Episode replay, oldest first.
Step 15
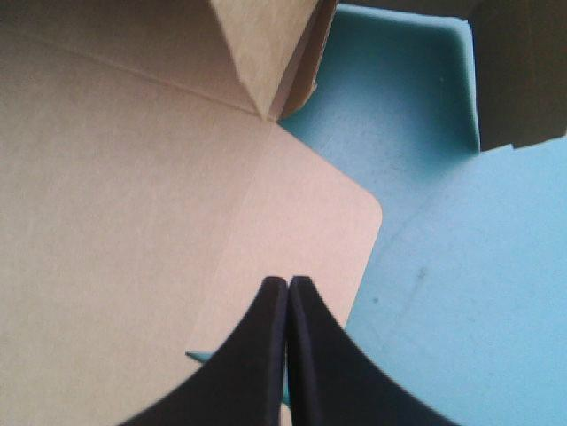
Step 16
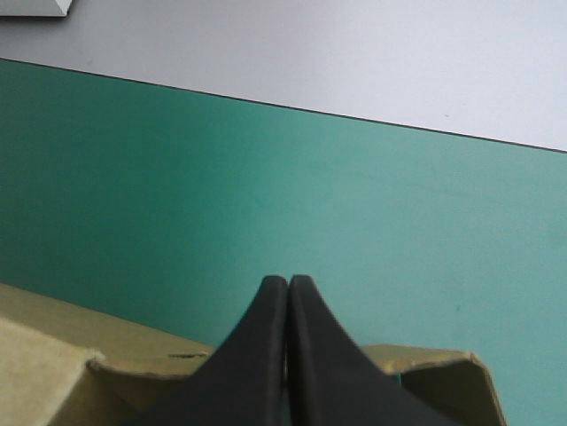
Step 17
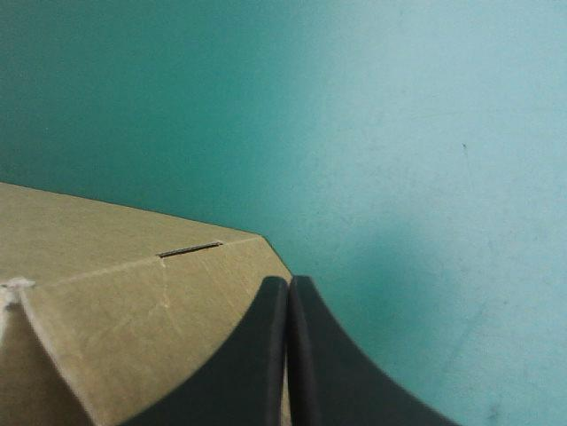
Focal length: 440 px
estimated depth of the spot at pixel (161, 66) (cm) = 29.8
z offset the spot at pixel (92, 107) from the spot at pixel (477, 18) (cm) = 5.6
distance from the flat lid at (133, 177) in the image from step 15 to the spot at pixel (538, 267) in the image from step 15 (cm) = 29.5
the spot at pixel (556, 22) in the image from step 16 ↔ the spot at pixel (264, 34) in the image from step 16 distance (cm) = 25.7
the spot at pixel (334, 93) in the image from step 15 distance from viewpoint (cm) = 32.3
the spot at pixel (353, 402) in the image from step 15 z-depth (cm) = 6.5
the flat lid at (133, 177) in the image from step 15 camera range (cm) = 32.3
